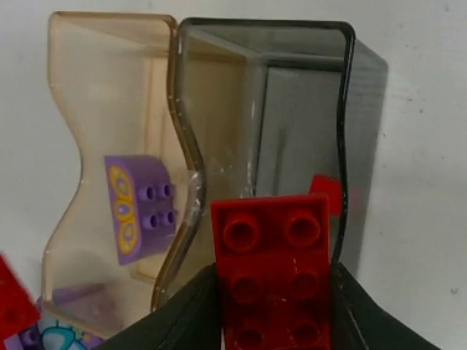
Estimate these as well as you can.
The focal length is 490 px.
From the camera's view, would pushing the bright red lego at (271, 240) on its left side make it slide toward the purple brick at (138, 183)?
no
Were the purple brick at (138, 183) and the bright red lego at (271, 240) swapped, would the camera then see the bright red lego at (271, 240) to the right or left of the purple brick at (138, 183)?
left
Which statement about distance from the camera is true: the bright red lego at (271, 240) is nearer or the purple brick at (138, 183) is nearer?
the bright red lego is nearer
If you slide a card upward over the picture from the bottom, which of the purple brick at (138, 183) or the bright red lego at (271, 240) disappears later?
the purple brick
